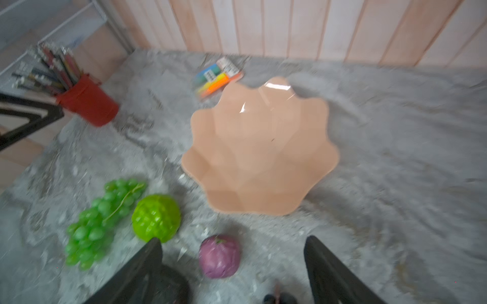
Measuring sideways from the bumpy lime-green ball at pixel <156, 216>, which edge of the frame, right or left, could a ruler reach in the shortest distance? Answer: left
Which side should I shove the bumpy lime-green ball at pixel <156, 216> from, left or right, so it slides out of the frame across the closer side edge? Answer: right
